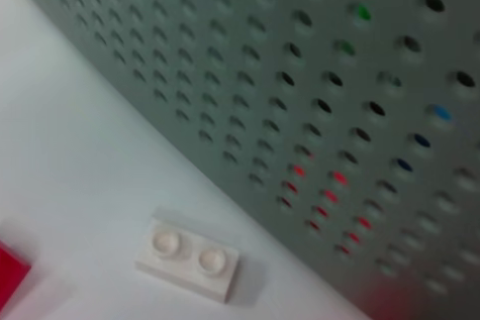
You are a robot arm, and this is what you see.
The small white block near (180, 256) has a width of 0.7 inches.
End to end, the small white block near (180, 256) spans about 1.2 inches.
From the look of it, the small white block near (180, 256) is 7.9 inches from the camera.
